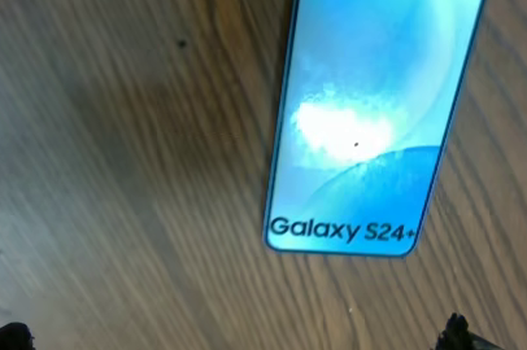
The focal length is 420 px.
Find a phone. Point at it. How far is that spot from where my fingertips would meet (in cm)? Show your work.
Where the fingertips would meet: pixel (236, 349), depth ≈ 9.5 cm
Phone: pixel (386, 18), depth ≈ 16.3 cm
Ahead = object depth − fingertip depth = 16.3 − 9.5 = 6.8 cm
Right of the fingertips ≈ 5.7 cm
Down from the fingertips ≈ -10.5 cm
Total distance = √(ahead² + right² + down²) = √(6.8² + 5.7² + (-10.5)²) = 13.7 cm
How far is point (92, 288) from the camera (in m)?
0.21
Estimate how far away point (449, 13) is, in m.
0.16
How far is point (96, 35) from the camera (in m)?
0.17
